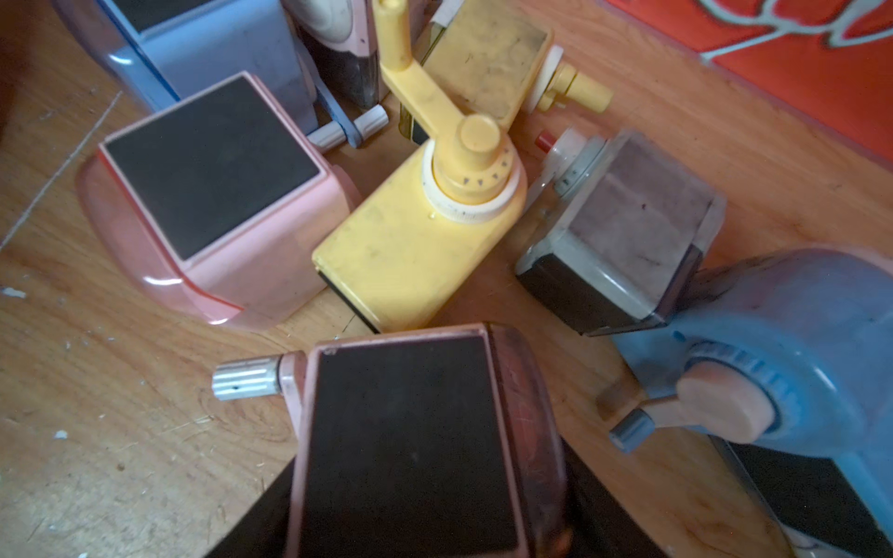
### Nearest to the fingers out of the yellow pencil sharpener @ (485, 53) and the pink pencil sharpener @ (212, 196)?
The pink pencil sharpener is nearest.

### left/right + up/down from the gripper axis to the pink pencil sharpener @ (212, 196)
You'd move 69 mm to the left and 65 mm up.

